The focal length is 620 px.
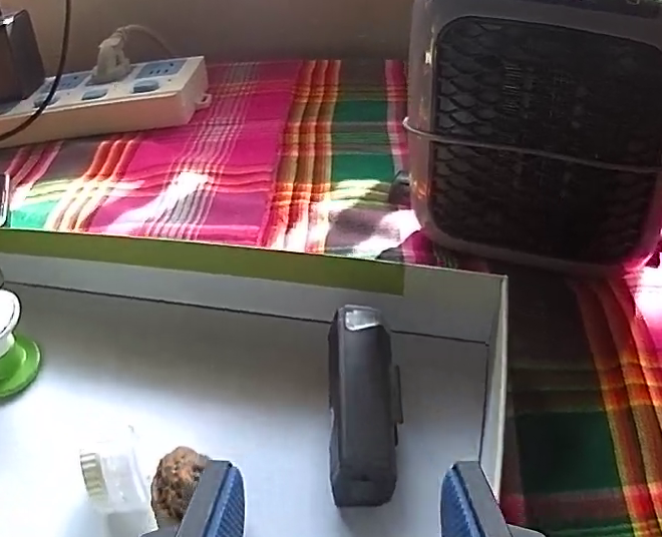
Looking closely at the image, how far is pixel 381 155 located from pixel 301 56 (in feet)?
0.69

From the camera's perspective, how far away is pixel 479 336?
0.23 metres

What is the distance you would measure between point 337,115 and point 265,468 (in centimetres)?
27.5

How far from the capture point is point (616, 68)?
0.664 feet

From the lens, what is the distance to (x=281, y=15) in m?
0.51

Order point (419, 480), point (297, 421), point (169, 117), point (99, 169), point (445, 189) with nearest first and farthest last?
point (419, 480) → point (297, 421) → point (445, 189) → point (99, 169) → point (169, 117)

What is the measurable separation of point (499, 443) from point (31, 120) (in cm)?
39.1

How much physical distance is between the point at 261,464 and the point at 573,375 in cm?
12.4

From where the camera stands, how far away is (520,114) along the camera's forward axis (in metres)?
0.23

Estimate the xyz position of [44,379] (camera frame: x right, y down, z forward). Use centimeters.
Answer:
(-11.9, 4.4, 23.4)

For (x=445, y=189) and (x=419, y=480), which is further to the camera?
(x=445, y=189)

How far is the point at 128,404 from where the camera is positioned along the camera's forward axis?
223 millimetres

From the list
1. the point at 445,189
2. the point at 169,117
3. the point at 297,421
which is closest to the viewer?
the point at 297,421

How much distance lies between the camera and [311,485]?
0.636 feet

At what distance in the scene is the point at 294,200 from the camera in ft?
1.07

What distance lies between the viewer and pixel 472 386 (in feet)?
0.73

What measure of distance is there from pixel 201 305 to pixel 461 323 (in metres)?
0.11

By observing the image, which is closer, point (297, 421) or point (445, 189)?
point (297, 421)

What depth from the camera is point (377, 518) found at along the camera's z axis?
0.18 m

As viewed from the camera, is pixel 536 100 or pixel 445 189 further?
pixel 445 189

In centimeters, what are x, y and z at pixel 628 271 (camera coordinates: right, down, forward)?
(13.2, -0.1, 25.3)

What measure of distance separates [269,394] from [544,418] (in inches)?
4.02

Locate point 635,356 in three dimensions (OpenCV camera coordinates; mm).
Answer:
(125, 34, 230)
